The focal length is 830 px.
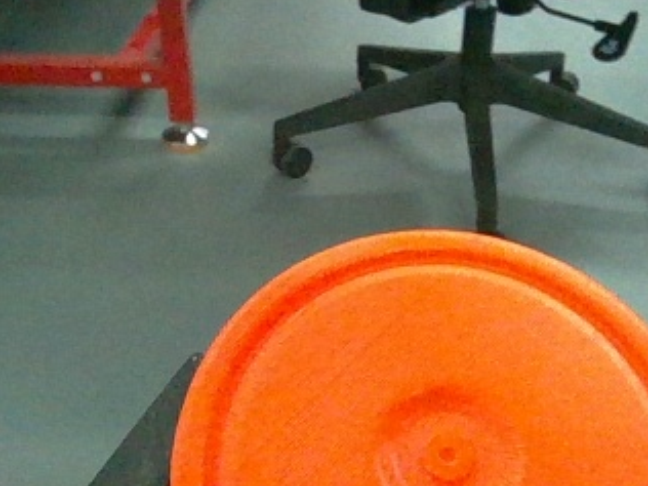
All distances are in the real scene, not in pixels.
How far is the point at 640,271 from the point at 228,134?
718mm

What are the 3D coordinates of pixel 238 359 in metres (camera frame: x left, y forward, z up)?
(0.007, 0.070, -0.010)

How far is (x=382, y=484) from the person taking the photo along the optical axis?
66 millimetres

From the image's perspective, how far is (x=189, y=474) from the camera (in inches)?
2.64

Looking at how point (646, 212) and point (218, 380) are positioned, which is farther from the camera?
point (646, 212)

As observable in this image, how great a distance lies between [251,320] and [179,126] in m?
1.333

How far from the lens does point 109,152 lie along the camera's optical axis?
1371mm

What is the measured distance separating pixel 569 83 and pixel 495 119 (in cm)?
16.9

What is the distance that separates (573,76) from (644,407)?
1.583 meters

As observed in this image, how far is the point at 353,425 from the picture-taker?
67mm

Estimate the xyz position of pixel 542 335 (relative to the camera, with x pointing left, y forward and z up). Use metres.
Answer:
(-0.018, 0.068, -0.008)

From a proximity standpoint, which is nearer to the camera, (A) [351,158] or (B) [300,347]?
(B) [300,347]

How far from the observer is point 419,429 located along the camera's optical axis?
2.64 inches

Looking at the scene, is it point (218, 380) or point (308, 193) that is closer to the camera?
point (218, 380)

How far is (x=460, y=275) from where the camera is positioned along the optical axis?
70 mm

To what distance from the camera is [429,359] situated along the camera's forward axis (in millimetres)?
68

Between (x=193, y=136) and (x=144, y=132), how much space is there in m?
0.110

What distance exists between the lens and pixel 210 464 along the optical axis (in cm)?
6.7

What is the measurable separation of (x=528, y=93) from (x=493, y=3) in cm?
14.8

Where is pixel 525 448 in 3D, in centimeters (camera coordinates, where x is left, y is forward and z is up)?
(-1.6, 6.6, -1.6)

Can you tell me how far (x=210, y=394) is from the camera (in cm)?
6.9
